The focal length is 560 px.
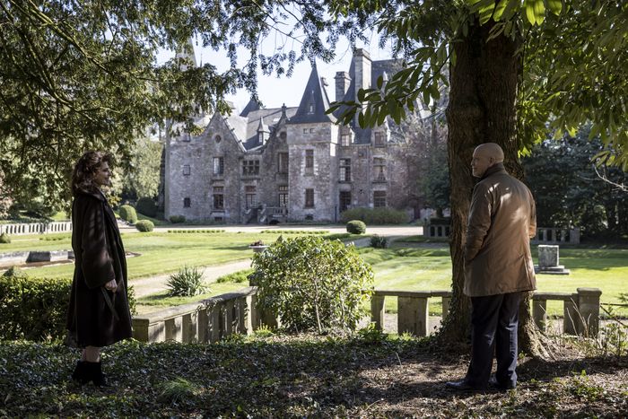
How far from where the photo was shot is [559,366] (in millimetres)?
4215

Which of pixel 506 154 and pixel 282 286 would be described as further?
pixel 282 286

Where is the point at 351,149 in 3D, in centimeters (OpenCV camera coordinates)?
(287, -464, 4344)

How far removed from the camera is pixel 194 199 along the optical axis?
48.5 metres

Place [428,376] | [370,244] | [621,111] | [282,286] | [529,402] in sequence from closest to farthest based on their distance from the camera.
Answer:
[529,402], [428,376], [621,111], [282,286], [370,244]

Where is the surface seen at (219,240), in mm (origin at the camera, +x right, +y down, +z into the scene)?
(-4362, 1406, 25953)

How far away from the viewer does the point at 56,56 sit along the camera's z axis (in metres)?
7.16

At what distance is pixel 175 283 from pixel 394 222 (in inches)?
1171

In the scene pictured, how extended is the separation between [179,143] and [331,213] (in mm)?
15447

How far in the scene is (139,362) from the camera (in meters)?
4.48

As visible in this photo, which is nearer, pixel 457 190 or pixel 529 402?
pixel 529 402

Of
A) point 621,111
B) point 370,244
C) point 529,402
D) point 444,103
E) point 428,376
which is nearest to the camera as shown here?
point 529,402

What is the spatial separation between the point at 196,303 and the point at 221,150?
4247cm

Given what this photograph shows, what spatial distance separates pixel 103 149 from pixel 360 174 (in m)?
35.9

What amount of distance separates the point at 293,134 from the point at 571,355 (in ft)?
131

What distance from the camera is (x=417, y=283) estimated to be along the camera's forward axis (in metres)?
12.0

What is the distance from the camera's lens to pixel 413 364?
4387mm

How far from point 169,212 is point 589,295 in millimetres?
45647

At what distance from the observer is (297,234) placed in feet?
90.8

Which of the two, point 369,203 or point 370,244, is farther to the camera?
point 369,203

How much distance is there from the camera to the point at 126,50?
704 centimetres

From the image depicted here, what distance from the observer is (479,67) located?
4.52 meters

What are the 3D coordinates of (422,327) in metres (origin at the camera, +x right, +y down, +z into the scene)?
(1.28, 1.39, 6.66)
